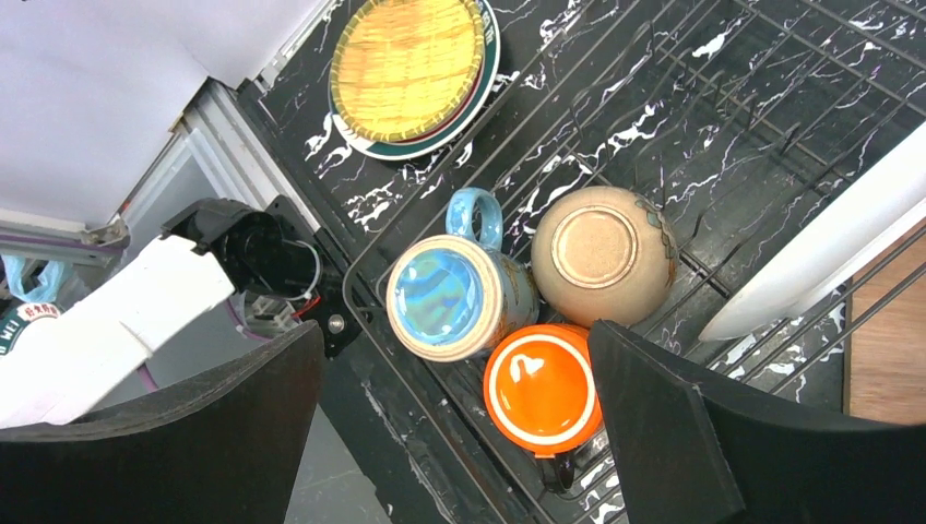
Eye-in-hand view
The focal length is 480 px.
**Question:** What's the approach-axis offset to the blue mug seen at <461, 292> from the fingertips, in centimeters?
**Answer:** Around 10.3 cm to go.

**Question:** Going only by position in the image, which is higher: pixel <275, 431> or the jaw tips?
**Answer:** The jaw tips are higher in the image.

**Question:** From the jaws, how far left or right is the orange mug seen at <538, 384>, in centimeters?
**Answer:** 5.1 cm right or so.

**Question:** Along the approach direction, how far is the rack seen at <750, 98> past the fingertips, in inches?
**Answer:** Something like 10.3 in.

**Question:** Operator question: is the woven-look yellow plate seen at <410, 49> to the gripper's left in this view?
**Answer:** Yep.

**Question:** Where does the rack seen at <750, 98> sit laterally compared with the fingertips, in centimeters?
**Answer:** Something like 23.6 cm right.

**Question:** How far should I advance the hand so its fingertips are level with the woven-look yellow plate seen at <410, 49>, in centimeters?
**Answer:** The woven-look yellow plate seen at <410, 49> is 41.5 cm ahead.

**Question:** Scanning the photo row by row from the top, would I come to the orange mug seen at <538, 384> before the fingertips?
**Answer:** Nope.

